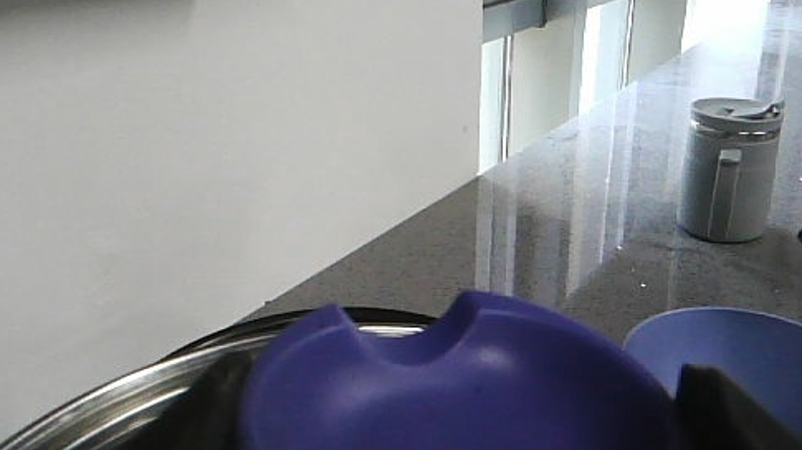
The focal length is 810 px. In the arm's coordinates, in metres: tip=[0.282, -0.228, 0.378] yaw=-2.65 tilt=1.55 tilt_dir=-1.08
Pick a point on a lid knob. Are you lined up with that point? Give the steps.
Lid knob: pixel (455, 417)
Spot straight below the gripper: (469, 416)
Gap right in the picture ≈ -0.002 m
Gap up in the picture ≈ -0.009 m
Picture right, in the arm's axes = (cos(yaw), sin(yaw)) = (cos(-2.65), sin(-2.65)) = (-0.882, -0.472)
Picture up, in the arm's axes = (-sin(yaw), cos(yaw)) = (0.472, -0.882)
Move = gap right * picture right + gap up * picture up = -0.002 * (-0.882, -0.472) + (-0.009) * (0.472, -0.882) = (-0.002, 0.009) m
Target = tip + move = (0.282, -0.228) + (-0.002, 0.009) = (0.280, -0.219) m
Distance to move = sqrt((-0.002)^2 + 0.009^2) = 0.009 m
Lined up (within 0.02 m)? 0.009 < 0.02, so yes
